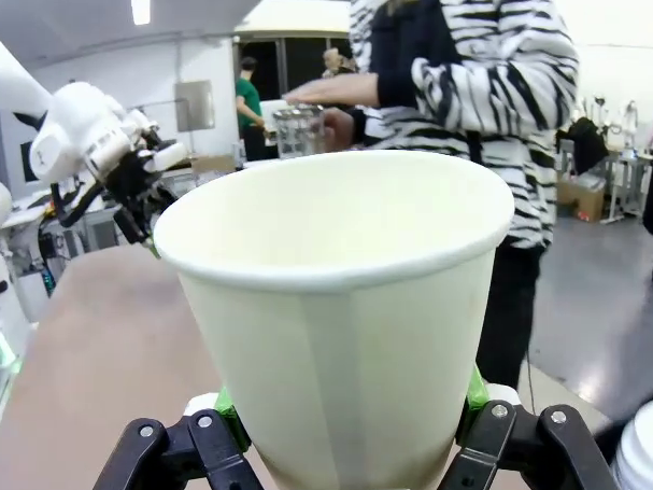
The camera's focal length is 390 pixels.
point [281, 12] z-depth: 5.65 m
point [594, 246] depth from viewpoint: 3.06 m
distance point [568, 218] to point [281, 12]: 5.27 m
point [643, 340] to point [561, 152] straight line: 2.93 m
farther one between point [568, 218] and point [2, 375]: point [568, 218]
